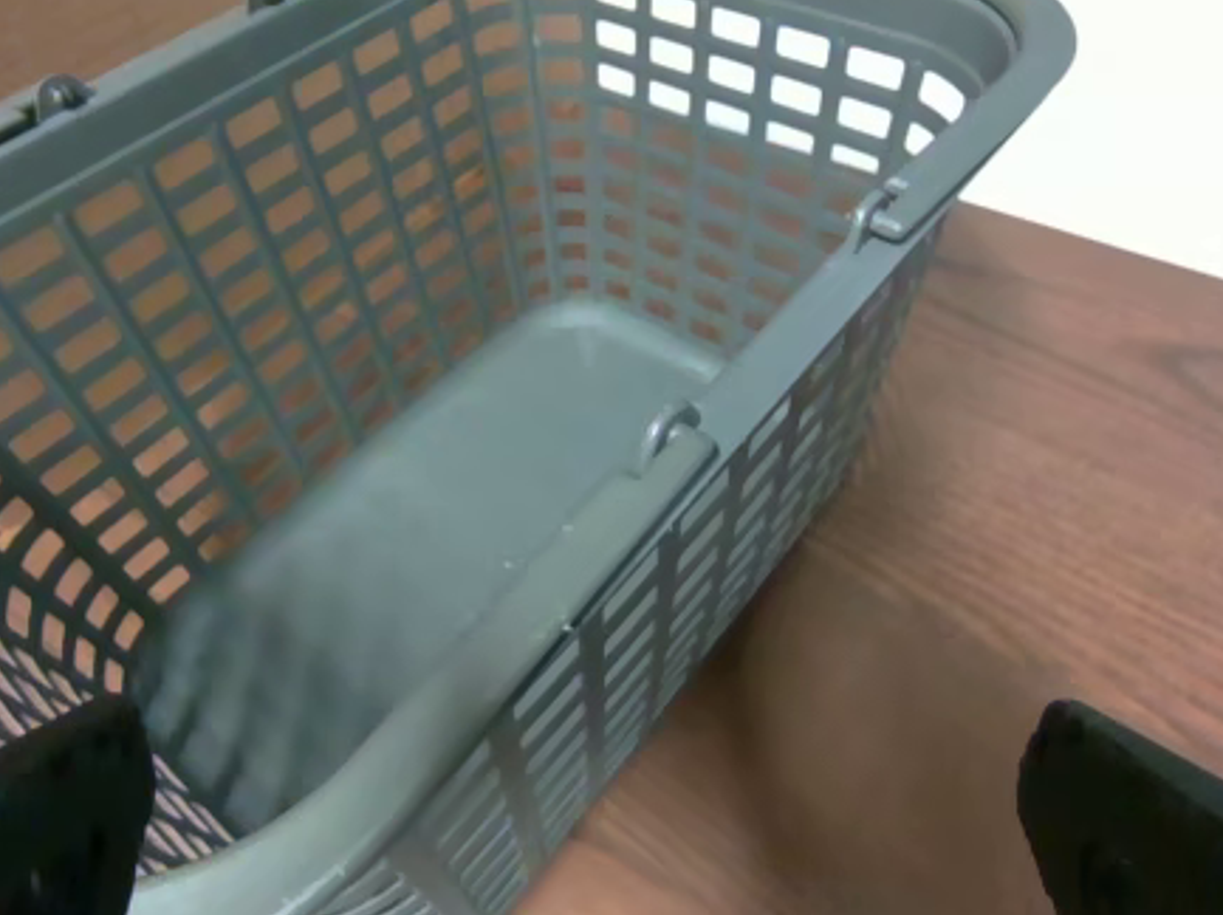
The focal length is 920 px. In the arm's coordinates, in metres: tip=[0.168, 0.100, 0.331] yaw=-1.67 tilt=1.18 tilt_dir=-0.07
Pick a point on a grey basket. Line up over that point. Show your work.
Grey basket: pixel (913, 86)
Where the gripper would land: below the picture
Gap right in the picture ≈ 0.130 m
Gap up in the picture ≈ 0.321 m
Picture right, in the arm's axes = (cos(yaw), sin(yaw)) = (cos(-1.67), sin(-1.67)) = (-0.099, -0.995)
Picture up, in the arm's axes = (-sin(yaw), cos(yaw)) = (0.995, -0.099)
Move = gap right × picture right + gap up × picture up = 0.130 × (-0.099, -0.995) + 0.321 × (0.995, -0.099) = (0.307, -0.161) m
Target = tip + move = (0.168, 0.100) + (0.307, -0.161) = (0.475, -0.061) m
Distance to move = √(0.307² + (-0.161)²) = 0.347 m
Lined up already (within 0.02 m)? 0.347 ≥ 0.02, so no
